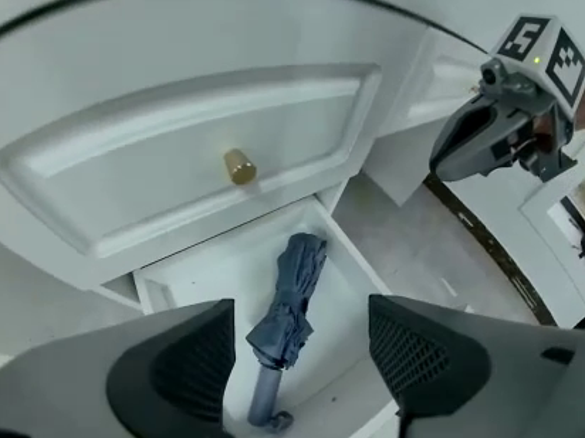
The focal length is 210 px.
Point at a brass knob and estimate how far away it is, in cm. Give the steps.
Position in the image: (240, 169)
Edges: (231, 149), (248, 183)
Size in pixels = √((248 - 231)² + (183 - 149)²) = 38 px
Physical size ≈ 2.9 cm
Distance from the camera = focal length × physical size / size in pixels = 210 × 2.9 / 38 = 16.0 cm
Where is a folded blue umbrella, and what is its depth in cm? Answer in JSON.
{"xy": [287, 313], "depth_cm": 28.9}
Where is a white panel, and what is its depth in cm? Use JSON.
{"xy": [135, 158], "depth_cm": 11.4}
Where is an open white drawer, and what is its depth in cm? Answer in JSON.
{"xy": [350, 328], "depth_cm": 36.1}
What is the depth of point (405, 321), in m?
0.064
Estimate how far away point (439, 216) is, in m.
0.998
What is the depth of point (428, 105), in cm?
29.5
